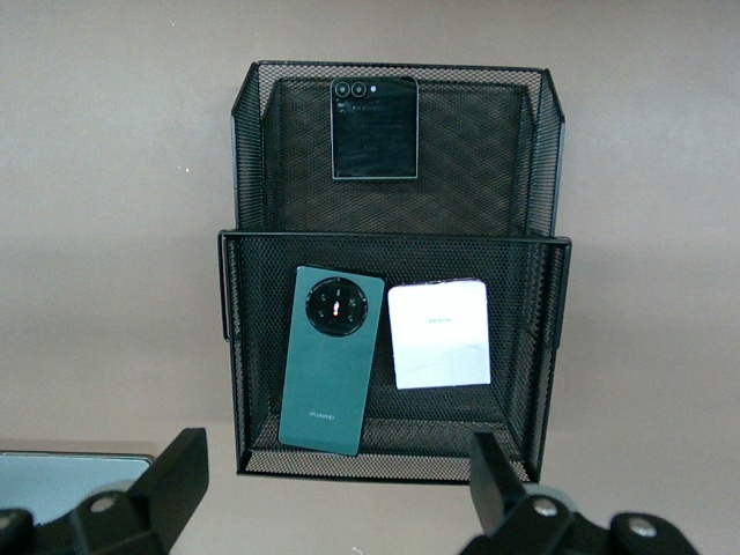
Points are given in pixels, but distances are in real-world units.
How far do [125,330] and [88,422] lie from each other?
0.131 m

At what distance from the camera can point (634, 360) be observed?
0.489 metres

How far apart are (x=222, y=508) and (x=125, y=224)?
35.7cm

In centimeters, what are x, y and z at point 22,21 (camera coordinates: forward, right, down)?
(43.5, -34.2, -25.2)

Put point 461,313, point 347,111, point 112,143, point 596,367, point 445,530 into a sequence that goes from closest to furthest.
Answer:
point 461,313, point 347,111, point 112,143, point 596,367, point 445,530

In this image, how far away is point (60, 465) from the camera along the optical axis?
1.748ft

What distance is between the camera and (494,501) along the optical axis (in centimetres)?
12.0

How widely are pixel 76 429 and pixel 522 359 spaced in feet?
1.691

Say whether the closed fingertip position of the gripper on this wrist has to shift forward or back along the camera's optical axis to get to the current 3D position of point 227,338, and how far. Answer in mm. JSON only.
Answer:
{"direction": "forward", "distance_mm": 189}

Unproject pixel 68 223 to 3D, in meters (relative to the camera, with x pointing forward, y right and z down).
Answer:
(0.475, -0.326, -0.060)

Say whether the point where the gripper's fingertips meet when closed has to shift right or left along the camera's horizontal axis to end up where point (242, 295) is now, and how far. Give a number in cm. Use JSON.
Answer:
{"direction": "left", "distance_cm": 9.3}

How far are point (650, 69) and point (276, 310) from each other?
0.421 meters

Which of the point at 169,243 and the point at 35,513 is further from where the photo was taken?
the point at 35,513

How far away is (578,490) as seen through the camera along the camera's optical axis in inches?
20.73

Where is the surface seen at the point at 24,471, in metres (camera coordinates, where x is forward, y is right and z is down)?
(0.536, -0.420, 0.232)

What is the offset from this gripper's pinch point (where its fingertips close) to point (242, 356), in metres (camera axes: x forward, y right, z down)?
(0.197, -0.095, 0.003)

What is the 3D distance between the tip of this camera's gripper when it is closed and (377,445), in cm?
24.2

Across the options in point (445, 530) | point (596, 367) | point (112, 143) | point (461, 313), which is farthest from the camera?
point (445, 530)

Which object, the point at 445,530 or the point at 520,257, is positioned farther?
the point at 445,530

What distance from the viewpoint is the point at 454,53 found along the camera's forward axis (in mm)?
430

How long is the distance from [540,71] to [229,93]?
292 mm

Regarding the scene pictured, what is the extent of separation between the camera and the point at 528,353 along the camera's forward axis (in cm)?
38.1

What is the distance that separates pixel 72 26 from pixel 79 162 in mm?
130

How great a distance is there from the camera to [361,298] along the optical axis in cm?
34.3

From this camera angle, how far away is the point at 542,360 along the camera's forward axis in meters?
0.354

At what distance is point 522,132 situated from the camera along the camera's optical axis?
1.423 feet

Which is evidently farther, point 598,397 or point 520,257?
point 598,397
